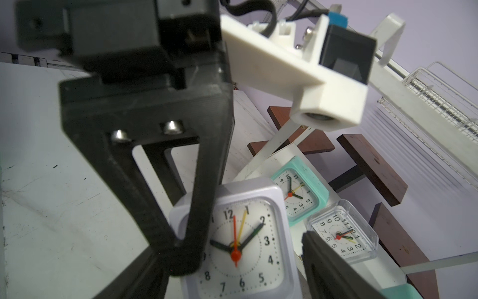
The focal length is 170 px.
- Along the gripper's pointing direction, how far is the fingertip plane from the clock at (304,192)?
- The clock at (304,192) is 95 millimeters ahead.
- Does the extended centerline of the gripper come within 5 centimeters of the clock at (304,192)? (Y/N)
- N.
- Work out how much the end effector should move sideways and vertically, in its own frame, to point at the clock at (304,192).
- It's 81 millimeters right and 49 millimeters down in the gripper's frame.
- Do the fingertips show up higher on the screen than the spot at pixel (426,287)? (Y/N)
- Y.
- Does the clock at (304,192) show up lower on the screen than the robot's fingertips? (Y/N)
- N.
